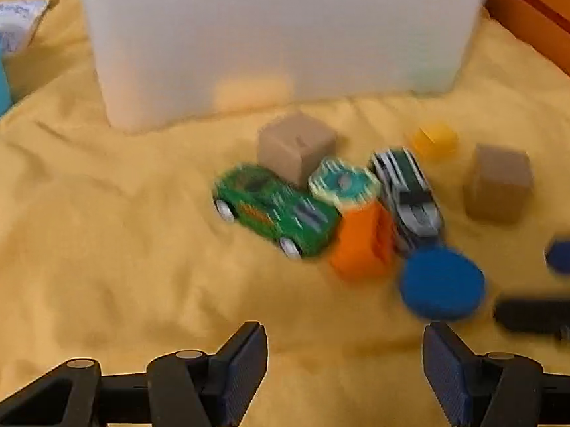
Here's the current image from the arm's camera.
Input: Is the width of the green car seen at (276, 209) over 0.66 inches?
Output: Yes.
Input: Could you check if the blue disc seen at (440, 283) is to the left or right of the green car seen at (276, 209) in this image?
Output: Right.
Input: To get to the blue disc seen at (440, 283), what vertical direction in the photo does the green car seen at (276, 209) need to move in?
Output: Down.
